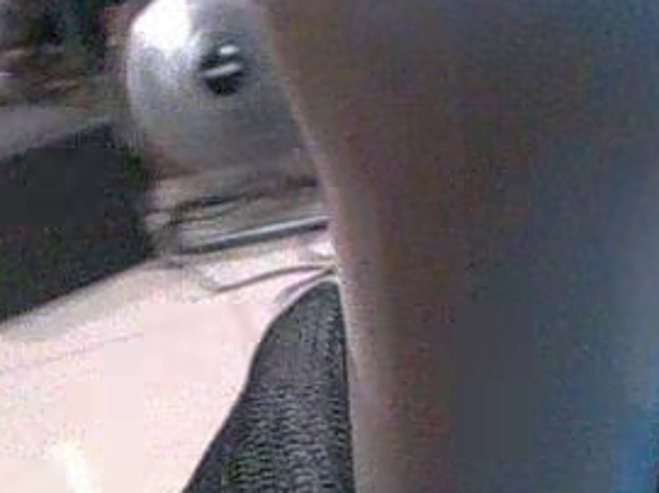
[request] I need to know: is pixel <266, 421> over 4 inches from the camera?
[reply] No.
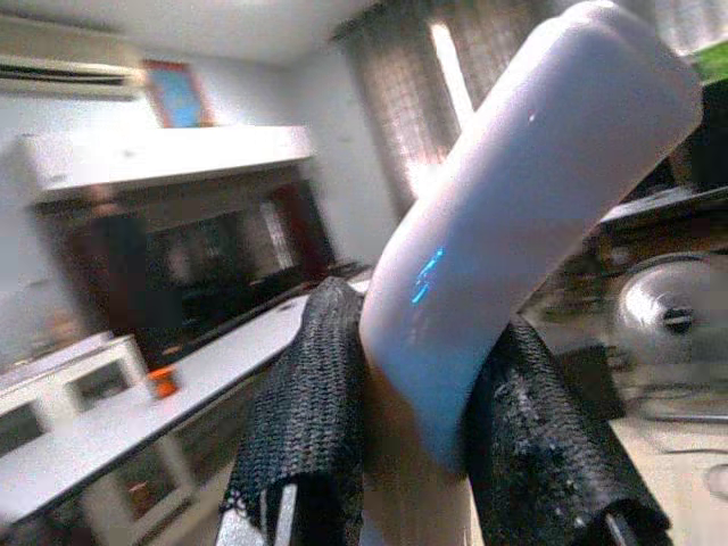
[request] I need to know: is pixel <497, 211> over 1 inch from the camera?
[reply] Yes.
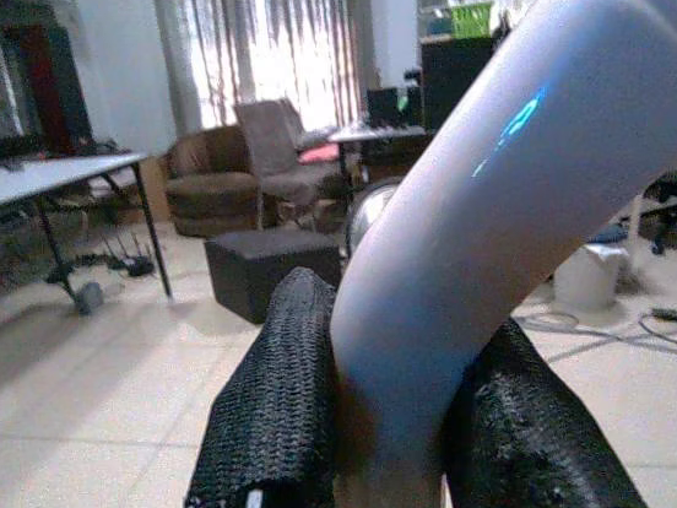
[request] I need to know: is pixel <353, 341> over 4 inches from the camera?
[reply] No.
